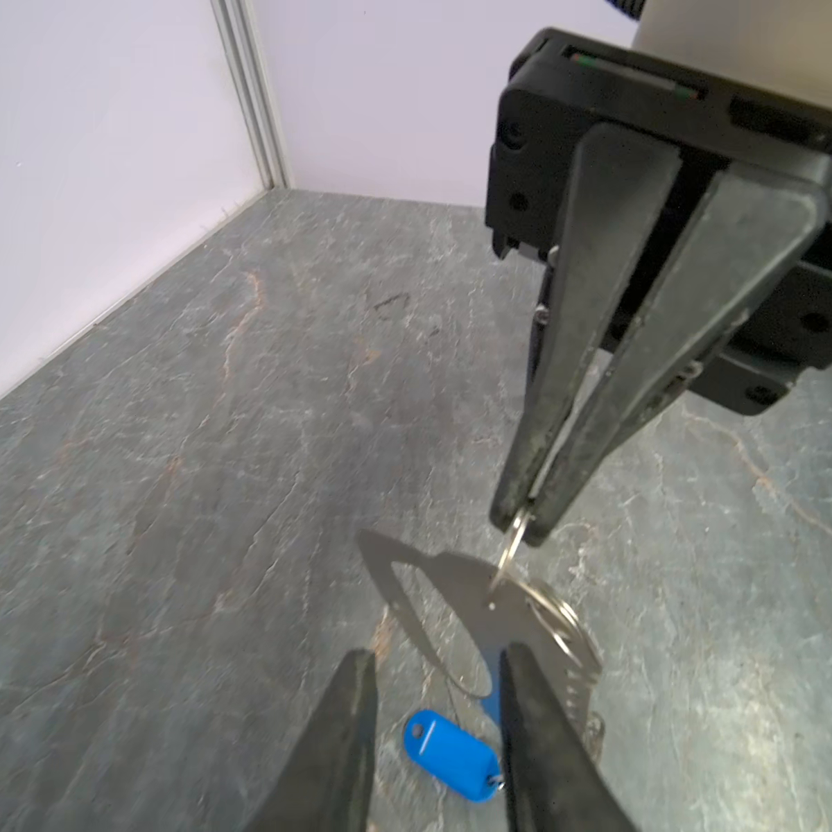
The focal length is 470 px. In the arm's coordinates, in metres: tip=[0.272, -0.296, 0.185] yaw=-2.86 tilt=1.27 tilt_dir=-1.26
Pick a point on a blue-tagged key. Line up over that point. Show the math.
Blue-tagged key: at (448, 754)
Spot straight below the gripper: (463, 818)
Error right in the image: about -0.005 m
Error up in the image: about 0.022 m
Image right, in the arm's axes = (cos(yaw), sin(yaw)) = (cos(-2.86), sin(-2.86)) = (-0.961, -0.278)
Image up, in the arm's axes = (-sin(yaw), cos(yaw)) = (0.278, -0.961)
Move = error right * image right + error up * image up = -0.005 * (-0.961, -0.278) + 0.022 * (0.278, -0.961) = (0.011, -0.020) m
Goal = tip + move = (0.272, -0.296) + (0.011, -0.020) = (0.283, -0.316) m
Length of the move = sqrt(0.011^2 + (-0.020)^2) = 0.023 m
Lined up to begin with (within 0.02 m)? 0.023 >= 0.02, so no
